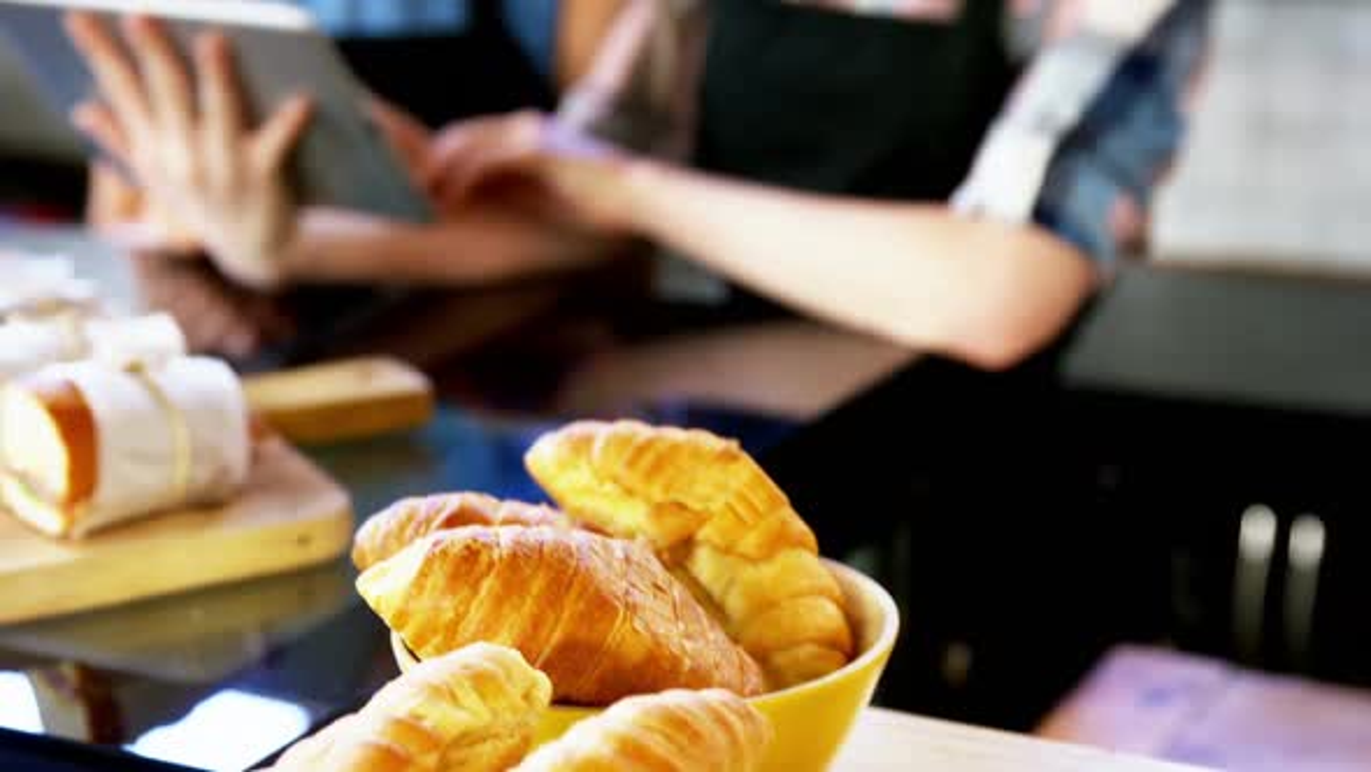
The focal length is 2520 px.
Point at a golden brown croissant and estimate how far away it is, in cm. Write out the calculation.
Location: (558, 610)
Edges: (363, 573), (758, 670)
Size in pixels = sqrt((758 - 363)**2 + (670 - 573)**2) = 407 px
True size ~ 13.0 cm
Depth = focal length * true size / size in pixels = 2520 * 13.0 / 407 = 80.5 cm
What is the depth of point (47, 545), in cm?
101.8
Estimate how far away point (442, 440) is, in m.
1.178
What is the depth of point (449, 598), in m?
0.801
